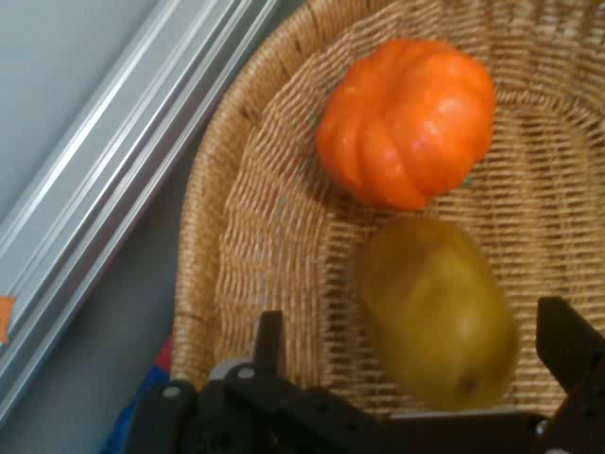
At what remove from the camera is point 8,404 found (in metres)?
0.312

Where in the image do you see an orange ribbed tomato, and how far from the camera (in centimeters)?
[406,118], 24.2 centimeters

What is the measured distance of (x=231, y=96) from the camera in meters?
0.265

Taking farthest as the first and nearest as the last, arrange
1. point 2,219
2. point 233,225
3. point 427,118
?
point 2,219 > point 233,225 > point 427,118

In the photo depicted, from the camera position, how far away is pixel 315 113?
0.298 meters

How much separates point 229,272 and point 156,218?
109 mm

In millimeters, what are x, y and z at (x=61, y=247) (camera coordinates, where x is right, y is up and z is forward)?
(-132, -12, 315)

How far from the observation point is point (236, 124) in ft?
0.884

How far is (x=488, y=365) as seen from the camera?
0.731 ft

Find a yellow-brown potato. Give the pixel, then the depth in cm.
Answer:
(437, 311), 23.0 cm

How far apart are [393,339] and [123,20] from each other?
10.42 inches

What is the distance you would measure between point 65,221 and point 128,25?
13.7 centimetres

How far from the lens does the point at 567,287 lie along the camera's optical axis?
0.266 metres

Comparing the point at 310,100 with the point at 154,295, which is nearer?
the point at 310,100

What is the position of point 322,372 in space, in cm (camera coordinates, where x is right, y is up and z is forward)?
(1.0, -7.1, 28.0)

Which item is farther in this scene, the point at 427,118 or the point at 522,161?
the point at 522,161

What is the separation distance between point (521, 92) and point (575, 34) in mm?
36

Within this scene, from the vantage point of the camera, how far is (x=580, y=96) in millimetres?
296

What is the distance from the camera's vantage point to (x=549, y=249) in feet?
0.900
